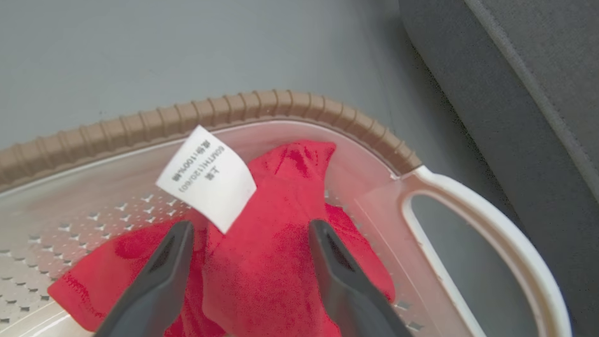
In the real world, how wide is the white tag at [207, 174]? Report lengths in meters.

0.03 m

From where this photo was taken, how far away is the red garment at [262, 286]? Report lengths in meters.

0.11 m

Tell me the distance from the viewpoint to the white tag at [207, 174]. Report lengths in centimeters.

10 cm

